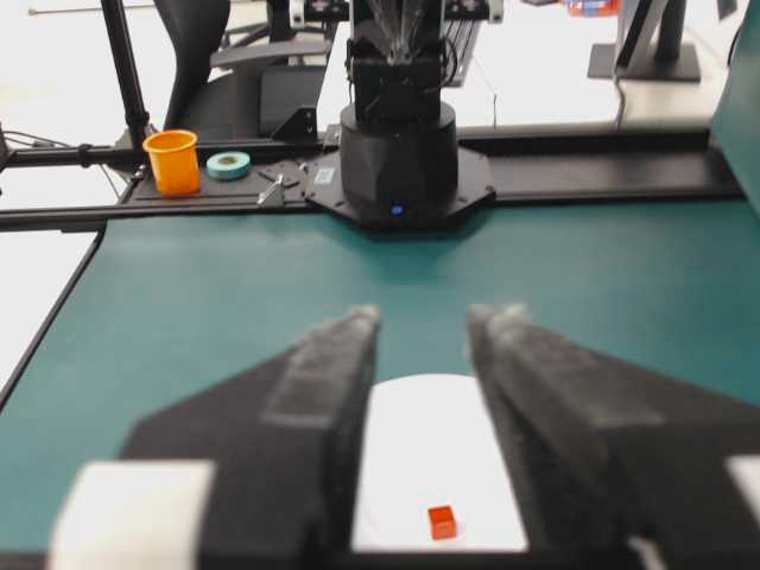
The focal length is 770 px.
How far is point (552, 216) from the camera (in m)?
0.79
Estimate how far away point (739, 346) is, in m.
0.60
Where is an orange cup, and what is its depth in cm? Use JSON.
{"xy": [173, 160], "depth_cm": 81.2}
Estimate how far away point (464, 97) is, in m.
1.13
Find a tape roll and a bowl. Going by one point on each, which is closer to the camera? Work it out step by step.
Tape roll: at (228, 164), depth: about 88.6 cm
Bowl: at (416, 451), depth: about 48.7 cm
Depths: 48.7 < 88.6
Closer: bowl
